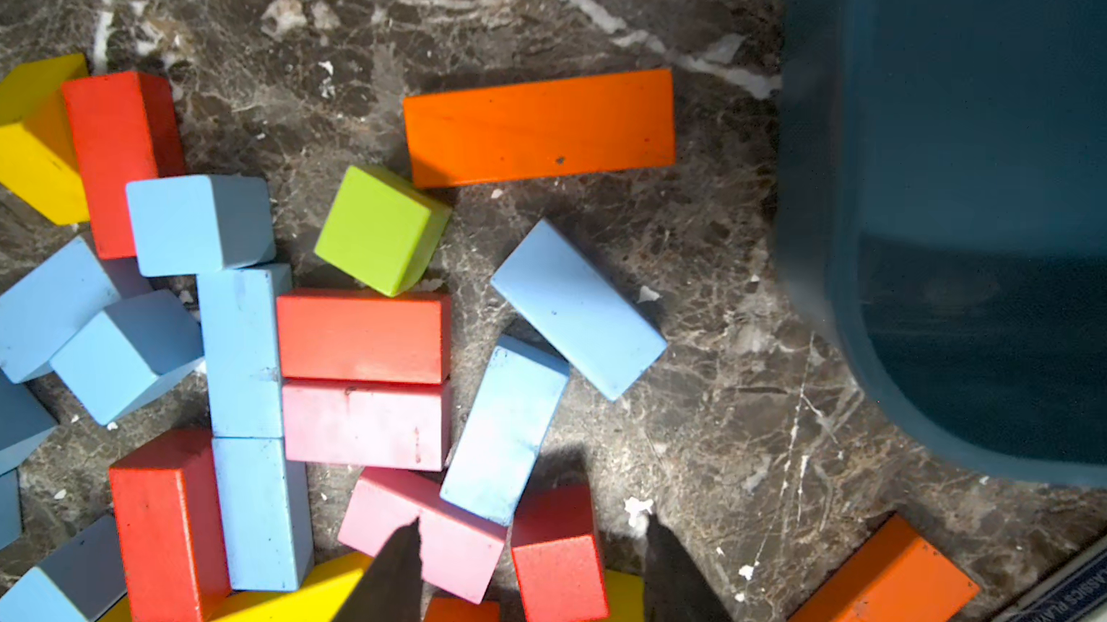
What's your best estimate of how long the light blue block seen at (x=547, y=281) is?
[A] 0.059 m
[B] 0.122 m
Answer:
A
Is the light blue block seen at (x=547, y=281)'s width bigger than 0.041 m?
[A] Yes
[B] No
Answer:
B
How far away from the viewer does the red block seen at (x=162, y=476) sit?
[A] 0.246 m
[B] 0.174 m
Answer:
B
